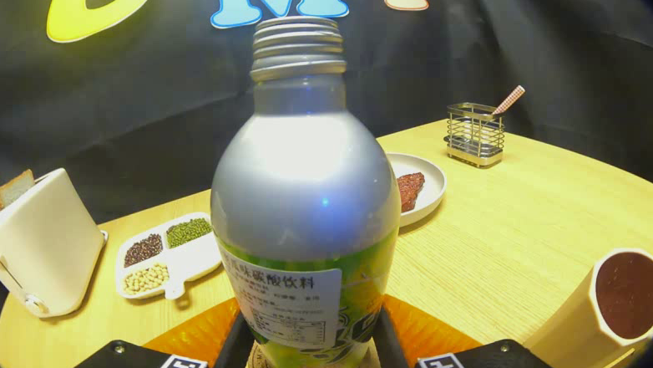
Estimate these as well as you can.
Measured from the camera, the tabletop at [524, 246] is 8.9 inches away.
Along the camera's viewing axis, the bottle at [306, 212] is 2.7 inches out.
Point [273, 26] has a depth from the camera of 2.7 inches.
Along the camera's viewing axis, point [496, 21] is 24.3 inches out.
